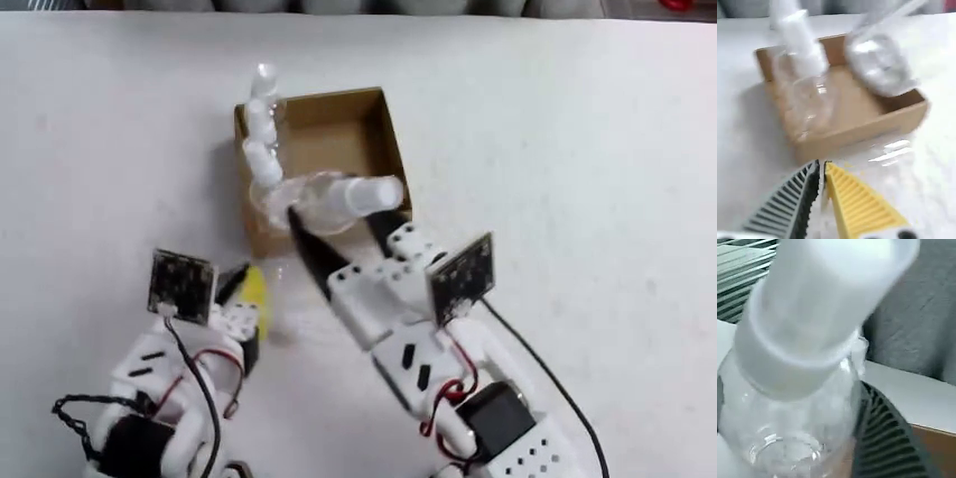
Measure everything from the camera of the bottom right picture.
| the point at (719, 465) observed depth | 40 centimeters |
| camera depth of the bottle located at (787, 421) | 12 centimeters |
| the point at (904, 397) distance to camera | 52 centimeters |
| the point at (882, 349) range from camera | 57 centimeters |
